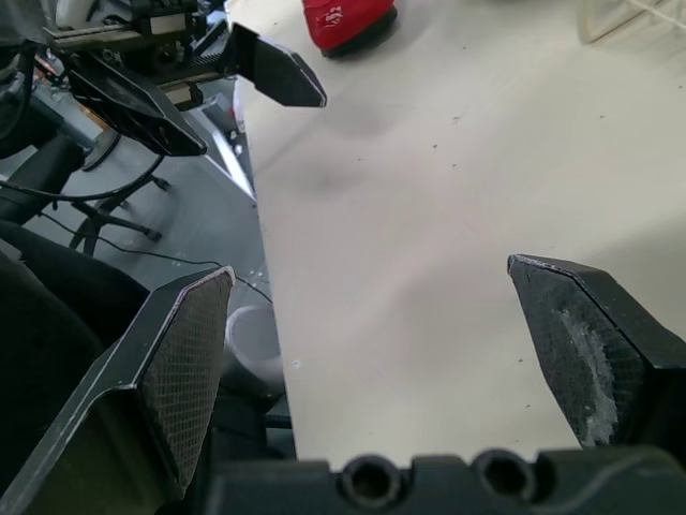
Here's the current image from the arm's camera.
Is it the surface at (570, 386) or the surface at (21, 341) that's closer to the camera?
surface at (570, 386)
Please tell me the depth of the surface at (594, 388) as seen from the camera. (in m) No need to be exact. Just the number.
0.07
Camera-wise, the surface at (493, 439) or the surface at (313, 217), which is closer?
surface at (493, 439)
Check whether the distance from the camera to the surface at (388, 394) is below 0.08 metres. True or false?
False
